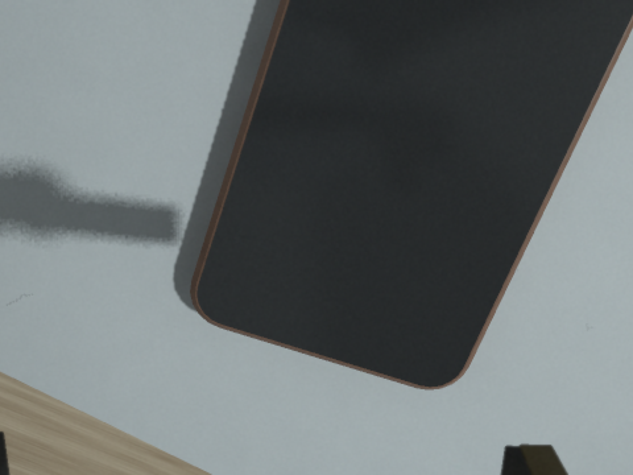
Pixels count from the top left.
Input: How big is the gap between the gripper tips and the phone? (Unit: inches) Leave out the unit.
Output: 3.4
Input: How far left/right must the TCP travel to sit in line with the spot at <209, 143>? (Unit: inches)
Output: left: 0.6
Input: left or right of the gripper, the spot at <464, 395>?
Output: right
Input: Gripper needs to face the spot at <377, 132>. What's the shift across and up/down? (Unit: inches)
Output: right: 1.0; up: 1.3
